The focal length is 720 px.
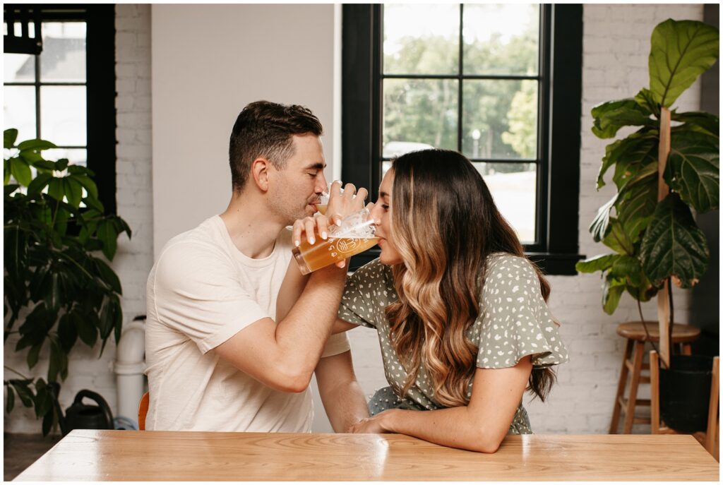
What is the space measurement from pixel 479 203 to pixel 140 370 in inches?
89.4

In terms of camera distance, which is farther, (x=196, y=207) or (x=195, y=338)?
(x=196, y=207)

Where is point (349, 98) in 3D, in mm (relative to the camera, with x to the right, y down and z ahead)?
(-59, -689, 3434)

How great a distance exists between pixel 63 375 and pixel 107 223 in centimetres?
69

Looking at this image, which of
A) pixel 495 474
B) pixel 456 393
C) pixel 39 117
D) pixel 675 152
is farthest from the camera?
pixel 39 117

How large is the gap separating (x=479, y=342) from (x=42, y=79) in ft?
9.89

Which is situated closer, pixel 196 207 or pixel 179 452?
pixel 179 452

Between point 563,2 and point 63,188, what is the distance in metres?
2.38

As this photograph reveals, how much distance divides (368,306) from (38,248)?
6.05 ft

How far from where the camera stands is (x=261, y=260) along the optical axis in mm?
1730

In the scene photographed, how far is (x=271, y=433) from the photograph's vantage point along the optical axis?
1257 millimetres

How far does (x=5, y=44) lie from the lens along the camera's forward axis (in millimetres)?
2418

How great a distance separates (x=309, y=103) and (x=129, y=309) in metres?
1.41

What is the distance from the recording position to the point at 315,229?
4.83 ft

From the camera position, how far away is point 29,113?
357cm

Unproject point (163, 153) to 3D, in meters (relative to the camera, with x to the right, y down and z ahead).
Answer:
(-0.85, -0.38, 3.09)

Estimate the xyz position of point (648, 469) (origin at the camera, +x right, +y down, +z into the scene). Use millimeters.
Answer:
(447, 353, 1117)

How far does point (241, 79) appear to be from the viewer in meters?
3.05

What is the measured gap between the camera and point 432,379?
1478 millimetres

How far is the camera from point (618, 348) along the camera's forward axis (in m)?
3.54

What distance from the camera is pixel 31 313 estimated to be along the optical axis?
122 inches

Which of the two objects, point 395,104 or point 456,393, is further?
point 395,104

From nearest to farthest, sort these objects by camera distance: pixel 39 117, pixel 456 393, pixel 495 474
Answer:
pixel 495 474
pixel 456 393
pixel 39 117
